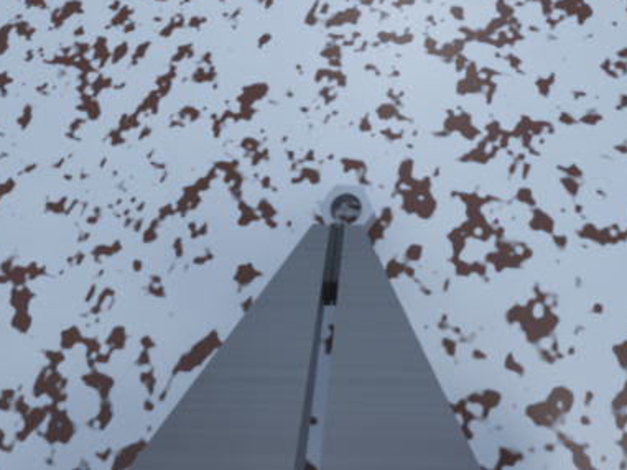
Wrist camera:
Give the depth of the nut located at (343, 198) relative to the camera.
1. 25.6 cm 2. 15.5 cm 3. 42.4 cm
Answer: 2
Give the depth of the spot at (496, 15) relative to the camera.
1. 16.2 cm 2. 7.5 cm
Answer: 1
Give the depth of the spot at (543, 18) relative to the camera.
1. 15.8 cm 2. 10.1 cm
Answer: 1
